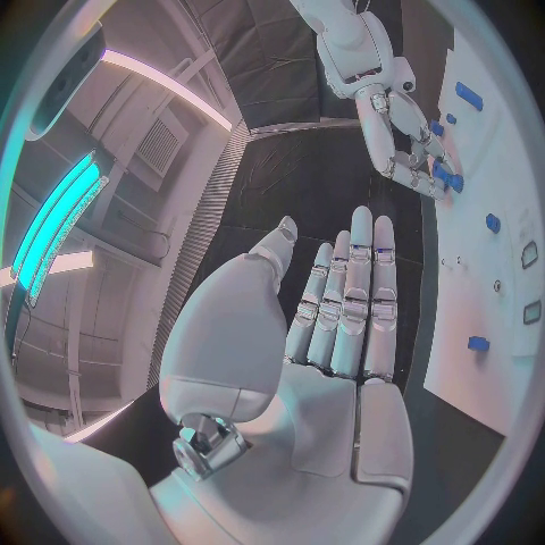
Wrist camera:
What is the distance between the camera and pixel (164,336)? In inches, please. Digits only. 42
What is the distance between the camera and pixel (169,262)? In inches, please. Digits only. 49
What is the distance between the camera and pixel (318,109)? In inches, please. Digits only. 33
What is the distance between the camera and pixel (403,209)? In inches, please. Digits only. 21
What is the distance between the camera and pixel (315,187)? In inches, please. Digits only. 31
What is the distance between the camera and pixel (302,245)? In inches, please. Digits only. 29
